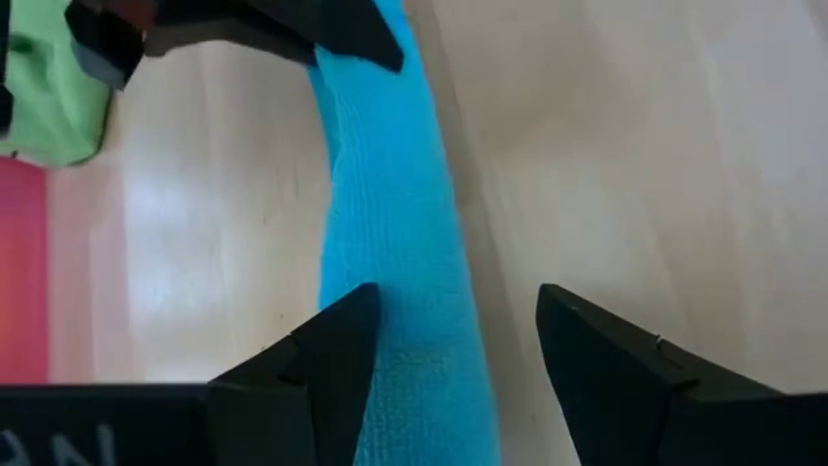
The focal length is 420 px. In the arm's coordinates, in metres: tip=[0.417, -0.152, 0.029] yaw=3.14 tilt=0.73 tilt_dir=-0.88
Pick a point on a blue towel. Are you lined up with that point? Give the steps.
Blue towel: pixel (392, 234)
Where the gripper would land if lowered vertically: (474, 310)
Error right in the picture: about -0.019 m
Error up in the picture: about 0.022 m
Picture right, in the arm's axes = (cos(yaw), sin(yaw)) = (cos(3.14), sin(3.14)) = (-1.000, 0.002)
Picture up, in the arm's axes = (-sin(yaw), cos(yaw)) = (-0.002, -1.000)
Move = error right * picture right + error up * picture up = -0.019 * (-1.000, 0.002) + 0.022 * (-0.002, -1.000) = (0.019, -0.022) m
Target = tip + move = (0.417, -0.152) + (0.019, -0.022) = (0.436, -0.174) m
Length of the move = sqrt(0.019^2 + (-0.022)^2) = 0.029 m
Lined up (within 0.02 m)? 0.029 >= 0.02, so no
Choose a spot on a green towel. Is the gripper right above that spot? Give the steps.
Green towel: pixel (61, 99)
Where the gripper would land if lowered vertically: (474, 310)
Error right in the picture: about -0.298 m
Error up in the picture: about 0.148 m
Picture right, in the arm's axes = (cos(yaw), sin(yaw)) = (cos(3.14), sin(3.14)) = (-1.000, 0.002)
Picture up, in the arm's axes = (-sin(yaw), cos(yaw)) = (-0.002, -1.000)
Move = error right * picture right + error up * picture up = -0.298 * (-1.000, 0.002) + 0.148 * (-0.002, -1.000) = (0.298, -0.149) m
Target = tip + move = (0.417, -0.152) + (0.298, -0.149) = (0.715, -0.301) m
Length of the move = sqrt(0.298^2 + (-0.149)^2) = 0.333 m
Lined up (within 0.02 m)? 0.333 >= 0.02, so no
